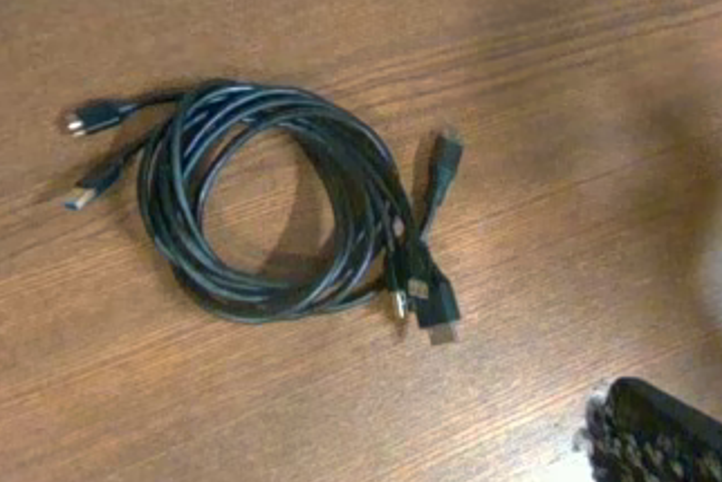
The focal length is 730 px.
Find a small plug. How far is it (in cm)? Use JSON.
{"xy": [99, 115], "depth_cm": 38.4}
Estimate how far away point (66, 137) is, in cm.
38.5
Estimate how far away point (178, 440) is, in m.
0.343
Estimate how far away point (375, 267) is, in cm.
38.1
